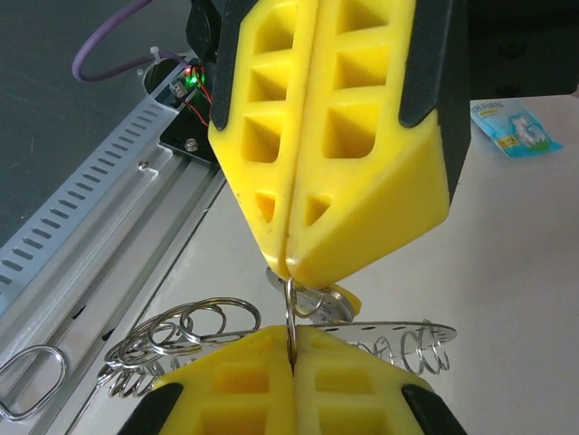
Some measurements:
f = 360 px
Depth to the surface at (533, 50), please.
~94 millimeters.

When you look at this picture and think about how far things are from the camera, which would you say is nearer, the surface at (411, 167) or the surface at (435, 273)?
The surface at (411, 167).

I'm wondering how far the surface at (533, 50) is from the surface at (359, 379).
~95 millimeters.

need distance the surface at (411, 101) to the surface at (435, 273)
~307 millimeters.

Find the depth of the surface at (359, 379).
~71 millimeters.

Can you tell how far the surface at (103, 80) is from the camera?
~399 millimeters.

